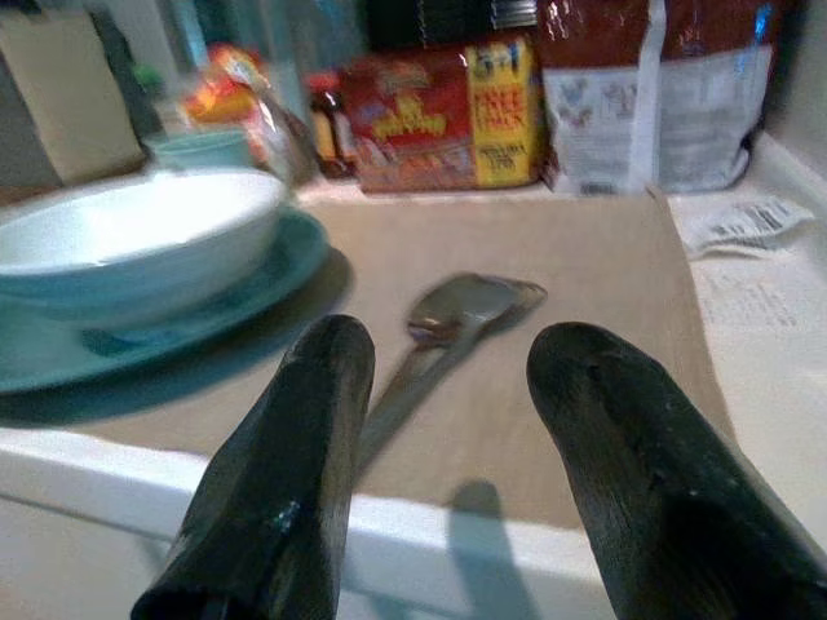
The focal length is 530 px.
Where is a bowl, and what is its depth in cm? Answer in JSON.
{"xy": [211, 149], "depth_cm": 42.1}
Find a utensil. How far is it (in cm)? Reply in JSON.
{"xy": [469, 306], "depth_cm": 25.9}
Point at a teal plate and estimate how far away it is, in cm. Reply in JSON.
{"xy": [67, 351], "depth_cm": 27.6}
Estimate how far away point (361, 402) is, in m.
0.095
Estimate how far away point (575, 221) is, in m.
0.371
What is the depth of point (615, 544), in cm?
7.3
